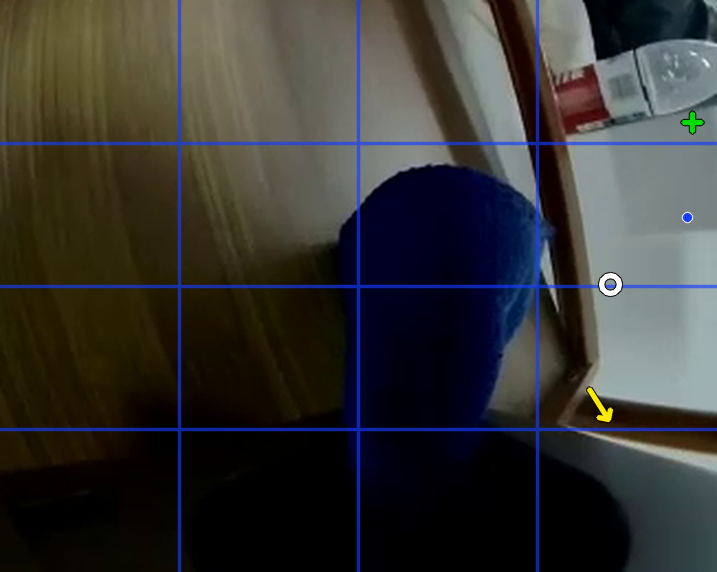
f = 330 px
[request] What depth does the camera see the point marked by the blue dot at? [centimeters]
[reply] 17.3 centimetres
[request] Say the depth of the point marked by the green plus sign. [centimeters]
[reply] 14.5 centimetres
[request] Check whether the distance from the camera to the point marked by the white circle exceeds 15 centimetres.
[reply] yes
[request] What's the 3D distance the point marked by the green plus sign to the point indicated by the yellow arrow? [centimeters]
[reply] 20.9 centimetres
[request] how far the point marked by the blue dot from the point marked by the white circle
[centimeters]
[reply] 8.8 centimetres
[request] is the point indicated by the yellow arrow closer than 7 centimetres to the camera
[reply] no
